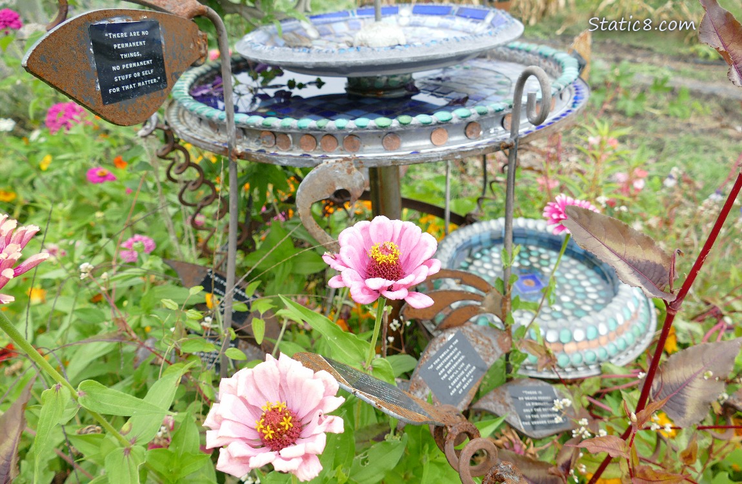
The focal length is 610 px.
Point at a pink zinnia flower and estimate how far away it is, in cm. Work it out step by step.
Location: (384, 261)
Opposite edges: (322, 257), (439, 262)
Apparent span = sqrt((439 - 322)^2 + (262 - 257)^2) = 117 px
Actual span: about 10.7 cm
Distance = focal length * actual span / apparent span = 610 * 10.7 / 117 = 55.8 cm
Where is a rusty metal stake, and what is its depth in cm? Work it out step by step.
Location: (233, 179)
Opposite edges: (213, 10), (225, 375)
Apparent span = sqrt((225 - 213)^2 + (375 - 10)^2) = 365 px
Actual span: about 44.5 cm
Distance = focal length * actual span / apparent span = 610 * 44.5 / 365 = 74.4 cm
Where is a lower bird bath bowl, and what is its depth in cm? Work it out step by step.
Location: (577, 304)
Opposite edges: (456, 230), (642, 350)
Apparent span = sqrt((642 - 456)^2 + (350 - 230)^2) = 221 px
Actual span: about 39.8 cm
Distance = focal length * actual span / apparent span = 610 * 39.8 / 221 = 109.9 cm
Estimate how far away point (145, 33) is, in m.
0.617
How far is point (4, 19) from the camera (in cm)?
113.1
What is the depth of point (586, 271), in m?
1.205
